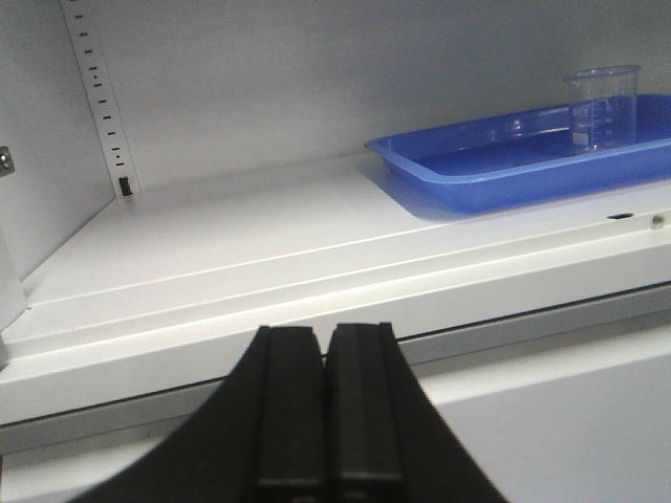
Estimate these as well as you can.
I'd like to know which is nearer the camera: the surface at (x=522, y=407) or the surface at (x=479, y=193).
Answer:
The surface at (x=522, y=407).
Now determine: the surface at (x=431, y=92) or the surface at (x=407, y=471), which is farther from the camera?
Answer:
The surface at (x=431, y=92).
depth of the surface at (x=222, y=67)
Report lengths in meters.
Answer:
About 0.653 metres.
